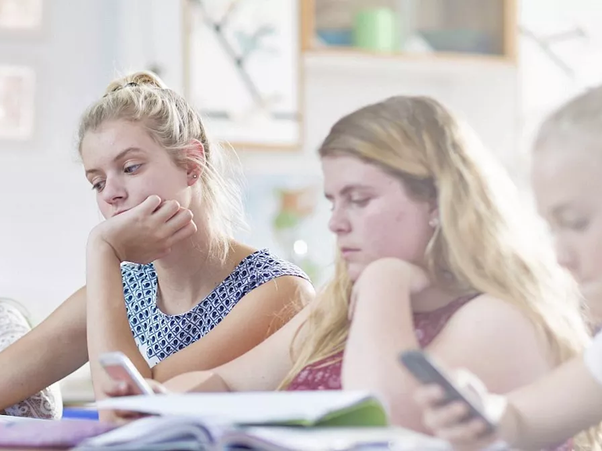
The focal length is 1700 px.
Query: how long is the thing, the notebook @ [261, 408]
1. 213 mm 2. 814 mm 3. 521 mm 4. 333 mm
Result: 4
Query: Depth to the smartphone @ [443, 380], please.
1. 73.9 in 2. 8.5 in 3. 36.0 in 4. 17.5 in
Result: 1
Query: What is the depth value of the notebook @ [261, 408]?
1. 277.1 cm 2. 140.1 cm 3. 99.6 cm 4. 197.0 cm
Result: 4
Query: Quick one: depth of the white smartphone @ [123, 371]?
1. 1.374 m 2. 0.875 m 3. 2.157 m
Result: 3
